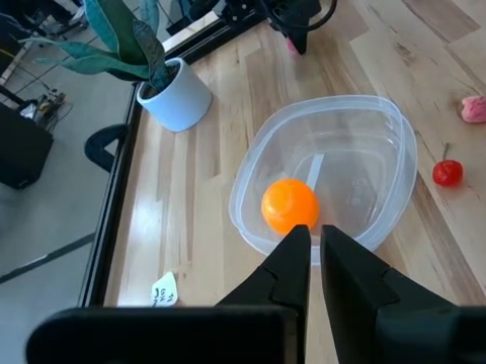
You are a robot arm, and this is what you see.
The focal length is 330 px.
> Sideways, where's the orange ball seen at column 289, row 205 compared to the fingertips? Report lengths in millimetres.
12 mm left.
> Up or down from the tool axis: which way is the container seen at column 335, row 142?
Down.
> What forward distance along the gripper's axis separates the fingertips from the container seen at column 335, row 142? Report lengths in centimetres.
Approximately 26 cm.
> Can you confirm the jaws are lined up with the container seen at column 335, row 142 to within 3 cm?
No.
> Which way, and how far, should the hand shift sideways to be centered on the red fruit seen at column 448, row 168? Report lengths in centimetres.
12 cm right.
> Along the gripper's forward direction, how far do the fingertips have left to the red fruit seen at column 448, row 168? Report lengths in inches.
Approximately 6 in.
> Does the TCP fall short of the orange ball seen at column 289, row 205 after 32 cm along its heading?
No.
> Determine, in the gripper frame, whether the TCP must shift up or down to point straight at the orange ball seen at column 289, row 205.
Down.
